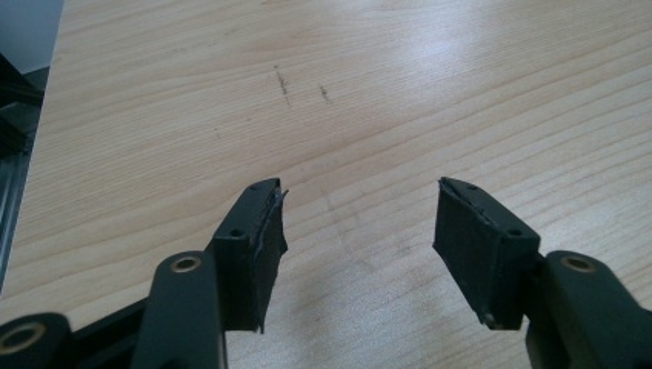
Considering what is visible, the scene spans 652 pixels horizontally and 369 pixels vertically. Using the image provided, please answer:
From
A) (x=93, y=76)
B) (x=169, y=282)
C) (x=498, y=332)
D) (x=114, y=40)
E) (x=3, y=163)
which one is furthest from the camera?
(x=3, y=163)

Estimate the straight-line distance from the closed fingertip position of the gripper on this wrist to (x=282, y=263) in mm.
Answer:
45

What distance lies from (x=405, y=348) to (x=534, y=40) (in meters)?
0.189

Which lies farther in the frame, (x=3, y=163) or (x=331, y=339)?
(x=3, y=163)

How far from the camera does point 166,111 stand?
0.201 meters

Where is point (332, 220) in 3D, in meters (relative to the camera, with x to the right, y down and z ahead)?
(0.003, 0.016, 0.146)

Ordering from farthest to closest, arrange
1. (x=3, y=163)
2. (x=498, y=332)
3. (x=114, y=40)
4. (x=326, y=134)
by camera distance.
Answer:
(x=3, y=163) > (x=114, y=40) > (x=326, y=134) > (x=498, y=332)

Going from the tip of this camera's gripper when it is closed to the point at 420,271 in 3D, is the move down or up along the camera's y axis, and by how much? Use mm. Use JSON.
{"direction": "down", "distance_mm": 26}

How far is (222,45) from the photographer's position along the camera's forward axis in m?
0.232

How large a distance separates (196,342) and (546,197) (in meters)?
0.145

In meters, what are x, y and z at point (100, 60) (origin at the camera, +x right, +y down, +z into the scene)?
(-0.164, -0.090, 0.241)

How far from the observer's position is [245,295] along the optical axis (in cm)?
7.4

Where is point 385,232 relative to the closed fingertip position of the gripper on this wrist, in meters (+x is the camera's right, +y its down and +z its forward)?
(0.015, 0.013, 0.026)

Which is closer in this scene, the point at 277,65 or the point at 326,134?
the point at 326,134

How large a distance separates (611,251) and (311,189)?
4.75 inches

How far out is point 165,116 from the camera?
198 mm

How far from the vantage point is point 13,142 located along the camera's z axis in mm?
1041

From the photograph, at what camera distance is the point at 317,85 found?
0.645 ft

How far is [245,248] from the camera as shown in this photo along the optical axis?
0.071 metres

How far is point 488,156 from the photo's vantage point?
0.155m

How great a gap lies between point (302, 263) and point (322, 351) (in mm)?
34

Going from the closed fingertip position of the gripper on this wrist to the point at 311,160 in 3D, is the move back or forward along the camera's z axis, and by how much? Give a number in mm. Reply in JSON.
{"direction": "forward", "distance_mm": 52}

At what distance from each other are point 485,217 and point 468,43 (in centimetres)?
16.3

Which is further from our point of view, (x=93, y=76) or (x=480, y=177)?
(x=93, y=76)

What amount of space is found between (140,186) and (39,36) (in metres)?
1.377

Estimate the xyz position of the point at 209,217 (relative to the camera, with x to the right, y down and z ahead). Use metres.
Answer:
(-0.054, 0.015, 0.155)

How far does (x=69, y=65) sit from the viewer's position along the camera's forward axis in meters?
0.242
